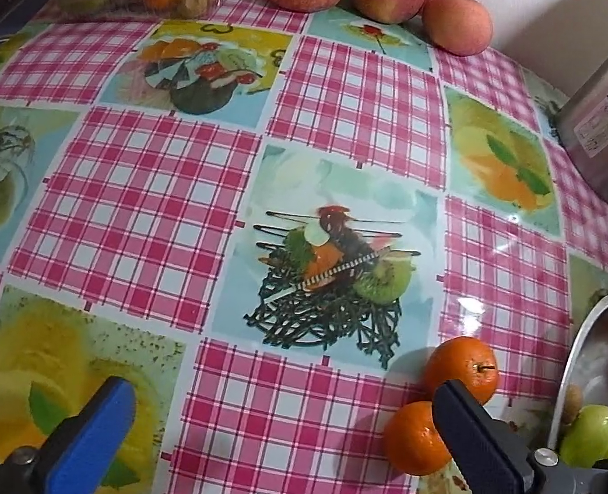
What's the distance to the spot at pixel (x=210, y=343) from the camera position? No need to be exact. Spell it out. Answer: sixteen centimetres
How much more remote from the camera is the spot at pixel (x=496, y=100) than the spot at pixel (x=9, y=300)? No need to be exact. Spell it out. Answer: fourteen centimetres
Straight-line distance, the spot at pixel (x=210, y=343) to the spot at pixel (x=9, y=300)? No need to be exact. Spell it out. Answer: twelve centimetres
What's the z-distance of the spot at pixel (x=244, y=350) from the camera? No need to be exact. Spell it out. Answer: seventeen centimetres
